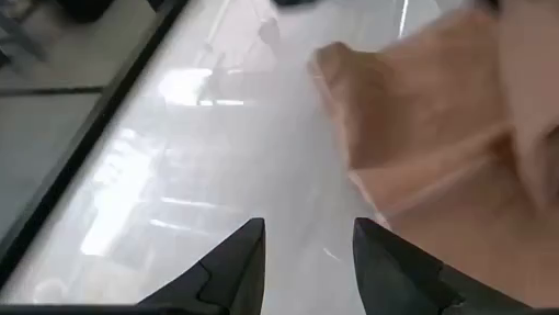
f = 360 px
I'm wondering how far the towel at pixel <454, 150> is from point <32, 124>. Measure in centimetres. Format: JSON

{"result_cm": 282.2}

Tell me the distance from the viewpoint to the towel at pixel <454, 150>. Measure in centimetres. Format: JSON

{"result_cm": 22.8}

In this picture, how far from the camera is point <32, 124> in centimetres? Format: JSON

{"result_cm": 240.3}

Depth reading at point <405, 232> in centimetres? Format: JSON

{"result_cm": 21.6}

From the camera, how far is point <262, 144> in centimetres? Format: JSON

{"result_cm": 31.3}

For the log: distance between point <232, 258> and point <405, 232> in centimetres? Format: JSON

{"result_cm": 16.7}

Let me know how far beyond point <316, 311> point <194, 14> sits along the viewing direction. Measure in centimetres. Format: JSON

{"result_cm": 28.9}

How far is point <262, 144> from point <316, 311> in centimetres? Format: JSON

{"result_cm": 14.9}

